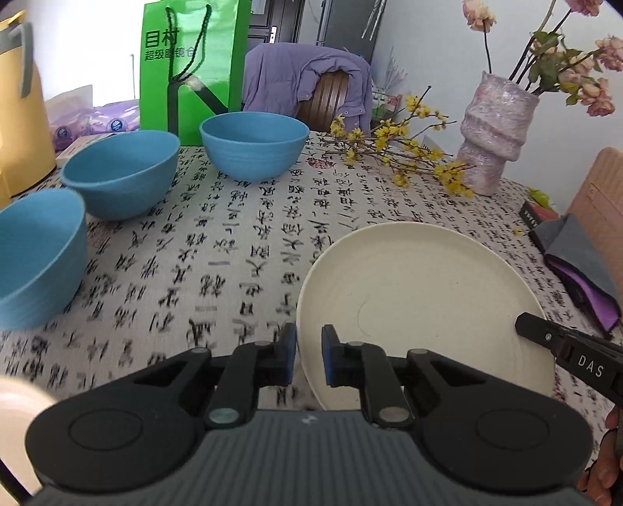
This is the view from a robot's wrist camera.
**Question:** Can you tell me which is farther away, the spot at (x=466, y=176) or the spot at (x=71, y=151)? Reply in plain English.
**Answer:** The farther one is the spot at (x=466, y=176).

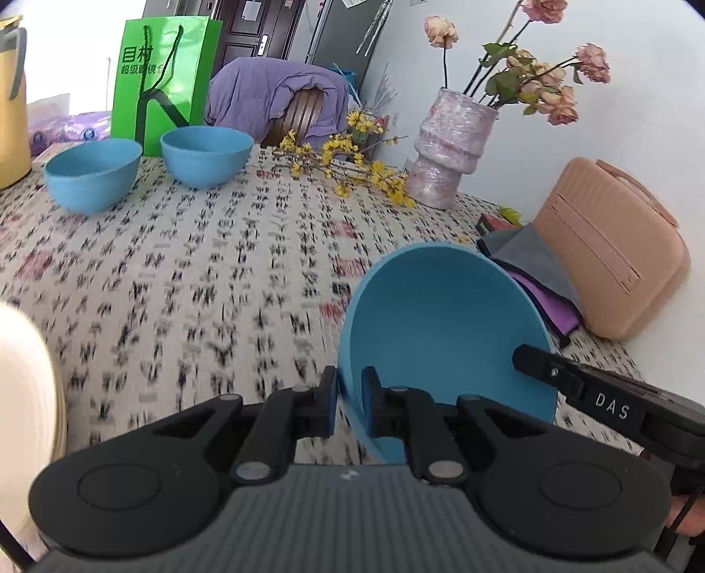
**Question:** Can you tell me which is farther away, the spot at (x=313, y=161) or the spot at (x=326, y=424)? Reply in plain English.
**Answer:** The farther one is the spot at (x=313, y=161).

